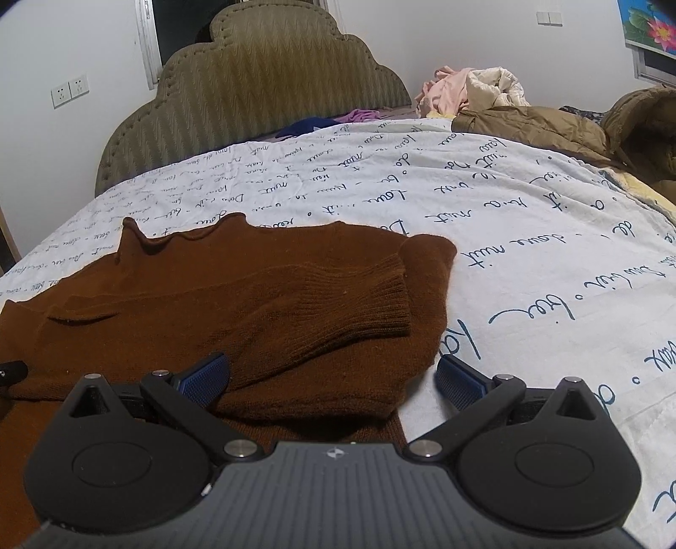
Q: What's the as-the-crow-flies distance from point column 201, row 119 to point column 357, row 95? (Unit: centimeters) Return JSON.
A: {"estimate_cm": 102.2}
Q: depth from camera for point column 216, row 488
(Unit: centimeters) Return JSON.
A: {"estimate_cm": 4.3}
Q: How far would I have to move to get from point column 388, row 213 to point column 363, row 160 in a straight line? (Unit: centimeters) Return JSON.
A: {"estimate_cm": 20.9}
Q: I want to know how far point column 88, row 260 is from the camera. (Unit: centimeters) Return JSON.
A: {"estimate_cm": 33.6}
